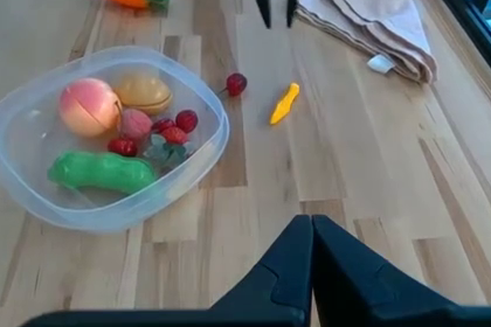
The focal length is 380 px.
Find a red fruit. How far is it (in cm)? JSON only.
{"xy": [122, 146], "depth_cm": 31.8}
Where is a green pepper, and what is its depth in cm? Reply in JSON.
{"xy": [109, 171], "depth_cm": 29.6}
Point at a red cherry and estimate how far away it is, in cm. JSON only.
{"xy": [236, 84], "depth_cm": 39.7}
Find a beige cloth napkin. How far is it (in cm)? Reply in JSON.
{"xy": [360, 7], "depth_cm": 50.8}
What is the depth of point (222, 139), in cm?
32.8
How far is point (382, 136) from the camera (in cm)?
38.6
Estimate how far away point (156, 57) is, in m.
0.376
